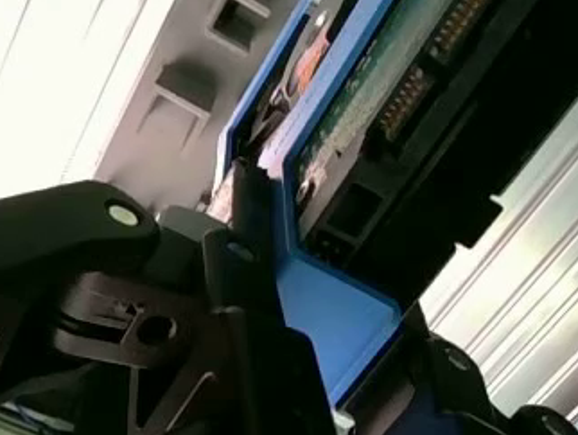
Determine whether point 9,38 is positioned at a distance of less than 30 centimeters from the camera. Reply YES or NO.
NO

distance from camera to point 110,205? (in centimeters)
Approx. 11 centimeters

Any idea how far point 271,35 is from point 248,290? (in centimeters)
Approx. 36 centimeters

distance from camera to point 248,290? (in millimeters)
Approx. 108 millimeters

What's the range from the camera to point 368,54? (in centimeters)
Approx. 15 centimeters

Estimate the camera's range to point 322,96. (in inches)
Approx. 6 inches

